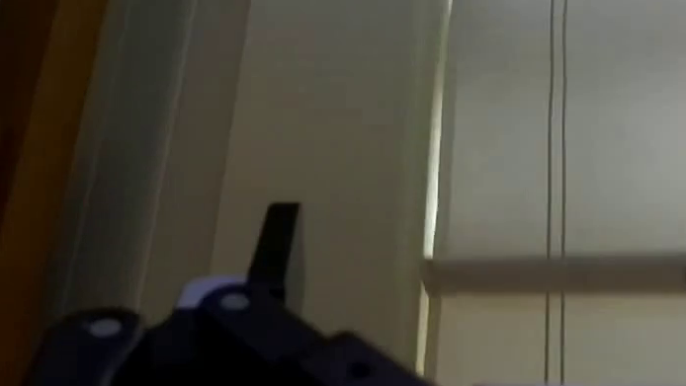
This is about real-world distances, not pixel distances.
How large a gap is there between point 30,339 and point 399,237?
247 millimetres

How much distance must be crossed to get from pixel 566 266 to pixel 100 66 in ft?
1.518

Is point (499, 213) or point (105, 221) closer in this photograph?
point (499, 213)

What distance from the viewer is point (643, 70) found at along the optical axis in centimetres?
38.6

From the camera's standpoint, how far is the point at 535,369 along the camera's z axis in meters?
0.373

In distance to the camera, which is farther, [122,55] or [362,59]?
[122,55]

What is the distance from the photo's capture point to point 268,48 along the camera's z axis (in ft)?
1.732

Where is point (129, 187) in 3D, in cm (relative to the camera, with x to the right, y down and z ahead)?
(-17.0, -0.5, 58.8)

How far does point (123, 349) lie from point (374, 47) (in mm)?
397

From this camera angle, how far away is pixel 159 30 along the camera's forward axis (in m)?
0.619

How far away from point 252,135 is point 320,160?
6.2 centimetres

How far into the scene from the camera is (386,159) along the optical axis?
1.484ft

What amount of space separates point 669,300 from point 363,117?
0.213 metres

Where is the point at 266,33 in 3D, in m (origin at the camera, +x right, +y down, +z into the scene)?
(-0.057, -0.119, 0.533)

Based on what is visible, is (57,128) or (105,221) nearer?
(57,128)

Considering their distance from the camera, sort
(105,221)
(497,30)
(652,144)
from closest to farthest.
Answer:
1. (652,144)
2. (497,30)
3. (105,221)

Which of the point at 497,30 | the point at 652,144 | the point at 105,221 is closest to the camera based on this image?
the point at 652,144

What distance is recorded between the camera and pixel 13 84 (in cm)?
49.9

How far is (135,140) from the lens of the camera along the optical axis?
59.9 cm

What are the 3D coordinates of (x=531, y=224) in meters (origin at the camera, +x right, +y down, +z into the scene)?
(0.104, 0.017, 0.399)

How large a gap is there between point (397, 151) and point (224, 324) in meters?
0.346

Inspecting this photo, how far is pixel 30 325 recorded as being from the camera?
477mm

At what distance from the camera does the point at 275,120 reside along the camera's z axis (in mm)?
505
